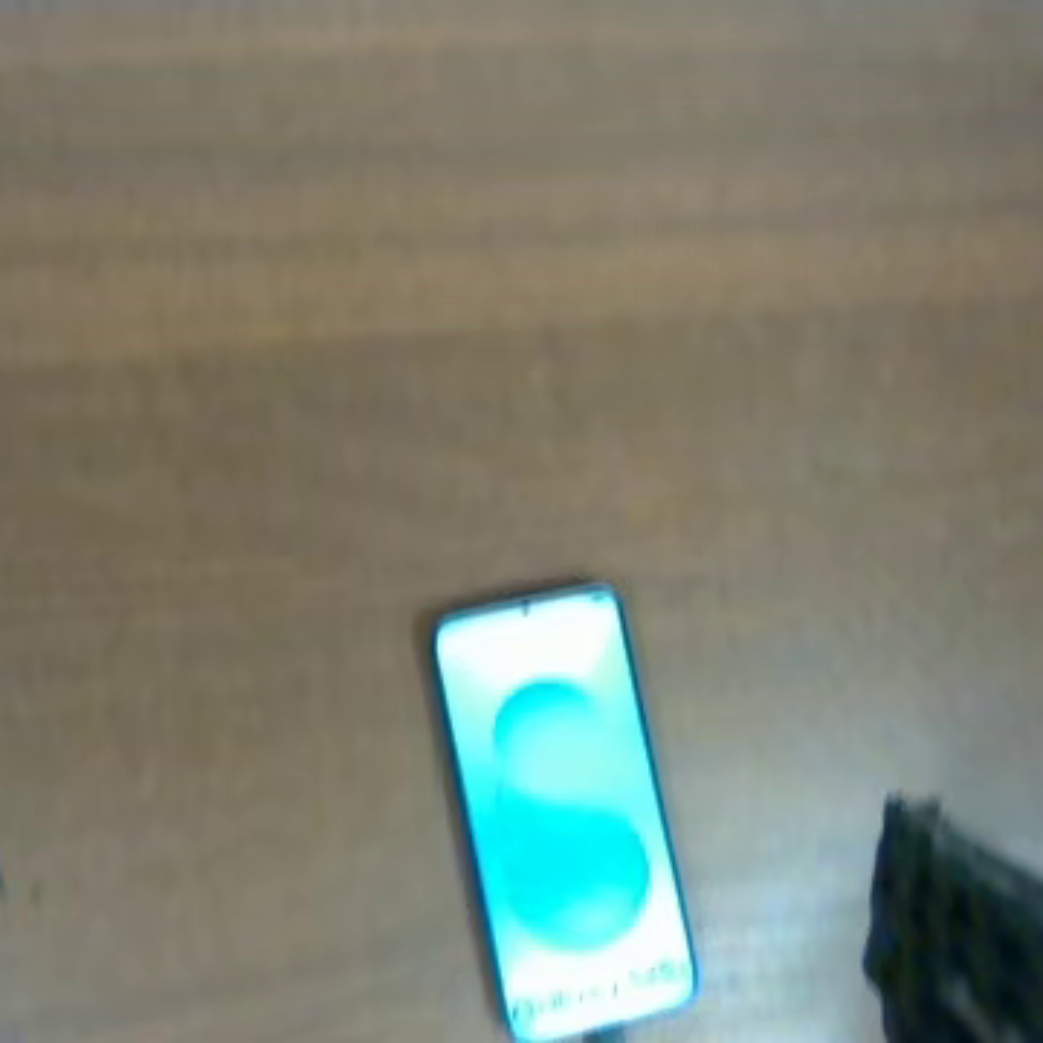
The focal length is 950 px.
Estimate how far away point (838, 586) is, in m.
0.389
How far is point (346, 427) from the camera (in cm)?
36.7
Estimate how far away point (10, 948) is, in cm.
32.5
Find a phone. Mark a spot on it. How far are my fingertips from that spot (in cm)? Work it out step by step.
Where the fingertips would meet: pixel (436, 856), depth ≈ 9.5 cm
Phone: pixel (537, 667), depth ≈ 35.8 cm
Ahead = object depth - fingertip depth = 35.8 - 9.5 = 26.3 cm
Right of the fingertips ≈ 3.6 cm
Down from the fingertips ≈ 2.1 cm
Straight-line distance = sqrt(ahead^2 + right^2 + down^2) = sqrt(26.3^2 + 3.6^2 + 2.1^2) = 26.6 cm
